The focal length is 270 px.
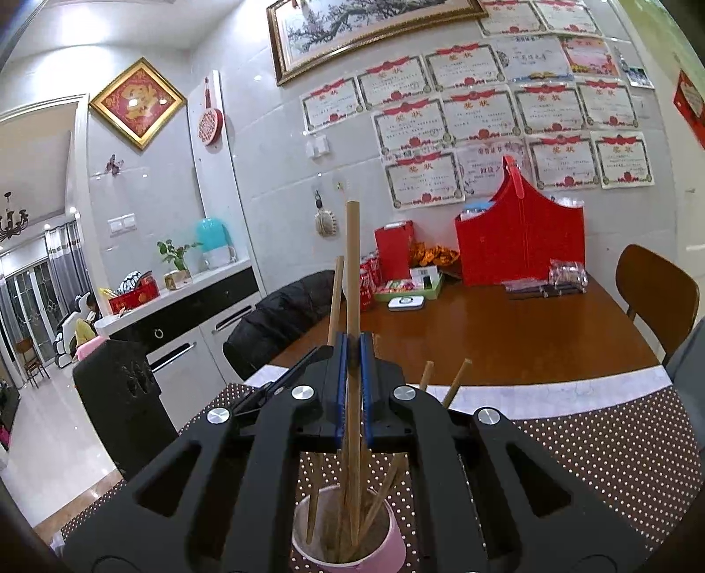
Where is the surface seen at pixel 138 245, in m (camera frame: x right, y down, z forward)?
(-1.127, -0.134, 1.091)

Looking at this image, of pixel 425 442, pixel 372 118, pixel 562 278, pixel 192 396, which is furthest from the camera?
pixel 192 396

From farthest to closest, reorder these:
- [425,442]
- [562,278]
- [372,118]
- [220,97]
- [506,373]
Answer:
[220,97]
[372,118]
[562,278]
[506,373]
[425,442]

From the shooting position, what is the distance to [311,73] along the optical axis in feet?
3.128

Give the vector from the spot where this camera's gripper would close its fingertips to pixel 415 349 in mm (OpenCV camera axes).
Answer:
(126, 123, 406)

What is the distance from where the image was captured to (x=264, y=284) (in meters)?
1.472

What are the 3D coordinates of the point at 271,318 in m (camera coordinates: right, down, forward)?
(-0.238, 0.137, 0.758)

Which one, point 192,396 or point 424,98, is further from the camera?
point 192,396

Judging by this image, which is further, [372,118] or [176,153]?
[176,153]

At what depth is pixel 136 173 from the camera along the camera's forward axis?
1.061 m

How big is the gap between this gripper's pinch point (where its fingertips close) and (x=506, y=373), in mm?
383

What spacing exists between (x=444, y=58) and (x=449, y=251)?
72.4cm

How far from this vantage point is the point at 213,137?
1.217 meters

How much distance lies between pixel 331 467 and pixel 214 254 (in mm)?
1340

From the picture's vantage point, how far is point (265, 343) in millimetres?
706

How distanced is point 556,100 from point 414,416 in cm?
106.7

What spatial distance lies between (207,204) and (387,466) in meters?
1.637

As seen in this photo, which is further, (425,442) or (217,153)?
(217,153)

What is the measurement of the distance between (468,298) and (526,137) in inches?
23.42

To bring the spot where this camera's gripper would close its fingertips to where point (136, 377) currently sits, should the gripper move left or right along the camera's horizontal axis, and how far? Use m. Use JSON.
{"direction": "left", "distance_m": 0.126}

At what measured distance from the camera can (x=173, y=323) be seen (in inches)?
38.97

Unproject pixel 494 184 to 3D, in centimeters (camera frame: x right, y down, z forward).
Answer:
(48.4, -30.0, 81.6)

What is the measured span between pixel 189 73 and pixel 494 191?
6.630 ft

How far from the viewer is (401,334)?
61.1 centimetres

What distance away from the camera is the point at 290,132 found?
1.096m

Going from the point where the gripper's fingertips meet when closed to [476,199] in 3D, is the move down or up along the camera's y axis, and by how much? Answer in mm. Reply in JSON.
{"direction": "up", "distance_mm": 289}

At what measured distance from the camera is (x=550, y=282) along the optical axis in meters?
0.608
